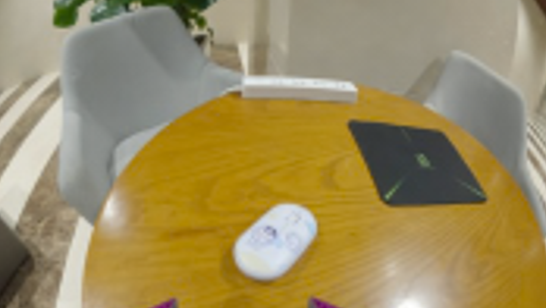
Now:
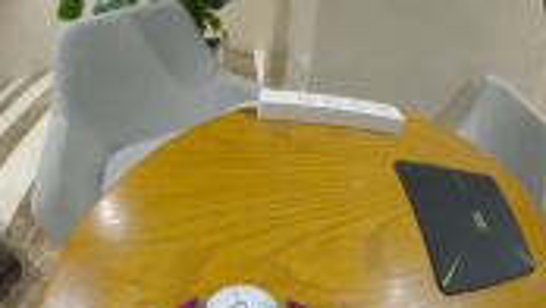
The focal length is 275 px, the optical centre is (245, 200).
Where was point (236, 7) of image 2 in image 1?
[220, 7]
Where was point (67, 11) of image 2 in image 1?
[62, 18]
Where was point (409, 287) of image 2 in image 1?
[356, 198]
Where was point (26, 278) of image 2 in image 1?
[39, 268]
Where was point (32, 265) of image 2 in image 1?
[45, 256]
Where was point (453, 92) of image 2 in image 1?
[421, 69]
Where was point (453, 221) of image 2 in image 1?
[396, 160]
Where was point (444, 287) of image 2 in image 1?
[386, 200]
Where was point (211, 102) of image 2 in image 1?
[203, 92]
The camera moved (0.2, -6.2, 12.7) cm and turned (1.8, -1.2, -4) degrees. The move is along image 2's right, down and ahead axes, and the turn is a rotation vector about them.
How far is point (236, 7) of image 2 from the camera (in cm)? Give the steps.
Match in image 1: (220, 7)
Lens distortion: too large to triangulate
Estimated depth ~ 263.0 cm
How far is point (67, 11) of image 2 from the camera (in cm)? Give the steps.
Match in image 1: (62, 18)
Lens distortion: too large to triangulate
Estimated depth ~ 91.7 cm
